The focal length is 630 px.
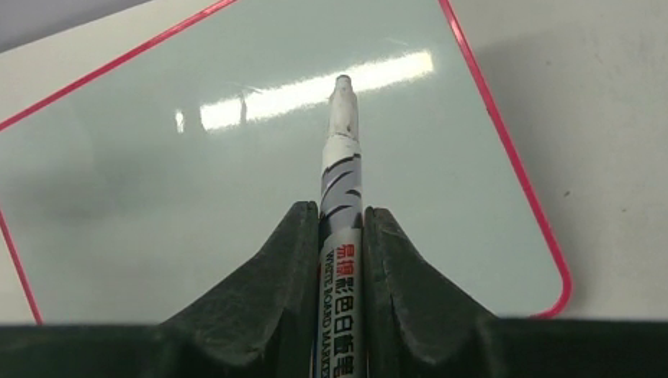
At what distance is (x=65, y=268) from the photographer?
0.53m

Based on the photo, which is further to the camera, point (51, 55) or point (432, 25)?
point (51, 55)

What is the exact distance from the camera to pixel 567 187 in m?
0.47

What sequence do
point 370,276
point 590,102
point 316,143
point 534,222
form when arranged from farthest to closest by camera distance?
point 590,102
point 316,143
point 534,222
point 370,276

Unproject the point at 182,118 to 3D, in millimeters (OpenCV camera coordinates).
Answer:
(-116, -54, 479)

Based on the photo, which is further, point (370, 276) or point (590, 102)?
point (590, 102)

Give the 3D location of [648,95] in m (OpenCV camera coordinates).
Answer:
(0.245, -0.073, 0.473)

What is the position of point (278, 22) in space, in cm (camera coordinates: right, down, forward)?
(-4.0, -12.2, 44.9)

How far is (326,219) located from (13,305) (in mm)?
680

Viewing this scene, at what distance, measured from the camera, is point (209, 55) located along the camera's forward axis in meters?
0.47

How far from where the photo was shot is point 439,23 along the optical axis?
0.42 m

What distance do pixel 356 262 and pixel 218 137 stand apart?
36.2 centimetres

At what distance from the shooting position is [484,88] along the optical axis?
1.363ft

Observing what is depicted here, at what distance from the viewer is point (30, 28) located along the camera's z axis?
35.30 inches

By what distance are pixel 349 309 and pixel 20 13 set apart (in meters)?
0.92

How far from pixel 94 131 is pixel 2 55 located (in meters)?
0.56

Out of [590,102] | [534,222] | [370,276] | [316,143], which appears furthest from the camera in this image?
[590,102]

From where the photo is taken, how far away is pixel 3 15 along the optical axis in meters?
0.88

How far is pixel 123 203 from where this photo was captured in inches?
19.75

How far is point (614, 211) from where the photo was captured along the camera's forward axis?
0.45 meters

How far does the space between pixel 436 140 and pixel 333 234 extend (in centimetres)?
30.8

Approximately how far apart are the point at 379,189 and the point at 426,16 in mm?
125

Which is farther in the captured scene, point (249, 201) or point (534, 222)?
point (249, 201)
